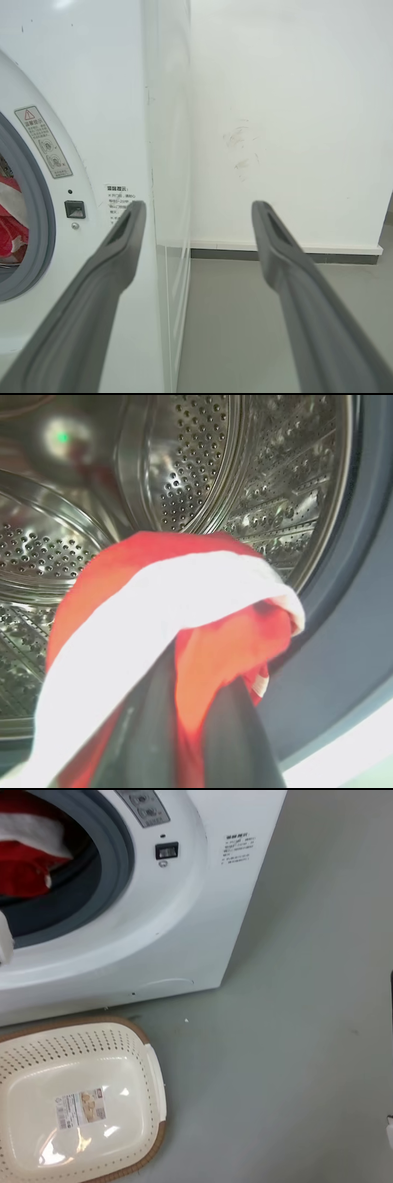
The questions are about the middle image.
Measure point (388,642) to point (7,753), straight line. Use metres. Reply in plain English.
The real-world distance between point (388,642) and point (7,753) is approximately 0.258 m.
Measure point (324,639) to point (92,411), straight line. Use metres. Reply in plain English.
The real-world distance between point (324,639) and point (92,411) is approximately 0.365 m.
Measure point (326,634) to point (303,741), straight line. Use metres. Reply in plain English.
The real-world distance between point (326,634) and point (303,741) is approximately 0.074 m.
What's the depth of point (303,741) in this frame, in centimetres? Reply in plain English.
In camera coordinates, point (303,741) has a depth of 18.2 cm.
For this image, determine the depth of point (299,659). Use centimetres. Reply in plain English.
The z-distance from the camera to point (299,659) is 20.8 cm.
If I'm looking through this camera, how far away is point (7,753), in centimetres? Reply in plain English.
The z-distance from the camera to point (7,753) is 18.5 cm.
